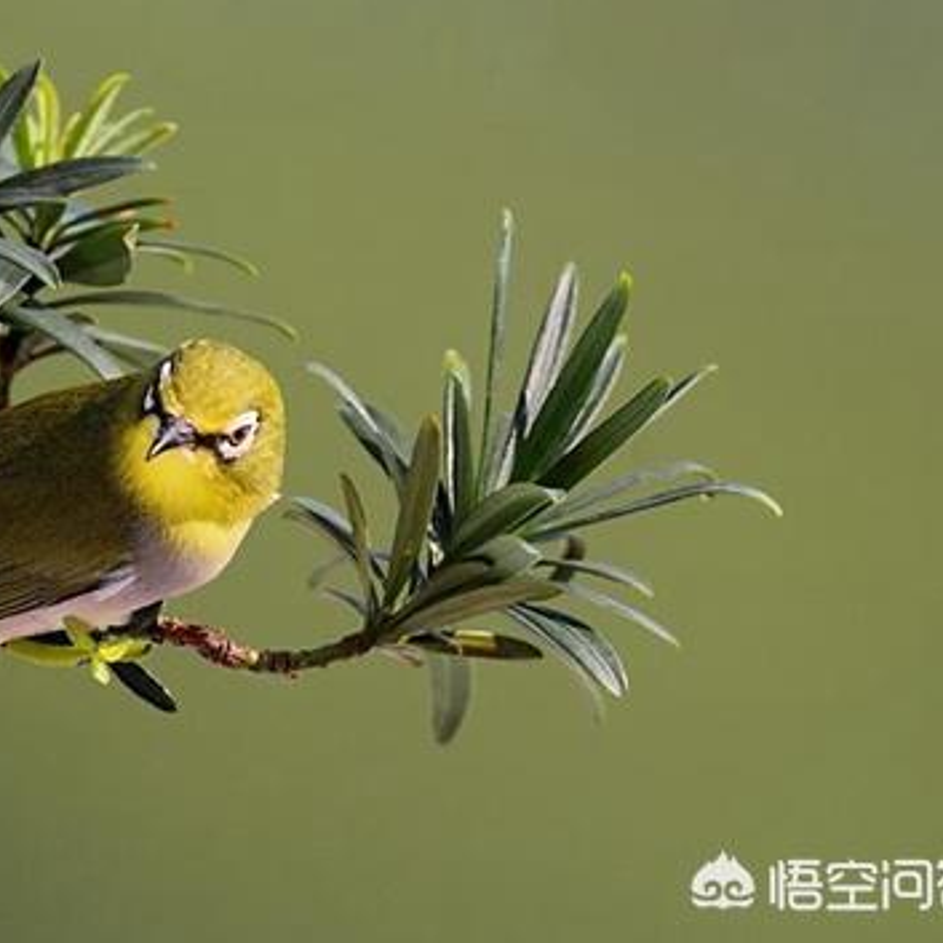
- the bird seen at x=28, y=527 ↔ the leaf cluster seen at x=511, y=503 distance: 7.5 cm
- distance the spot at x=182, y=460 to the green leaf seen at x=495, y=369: 5.3 cm
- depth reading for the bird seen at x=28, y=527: 53.9 cm
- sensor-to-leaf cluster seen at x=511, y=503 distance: 52.4 cm
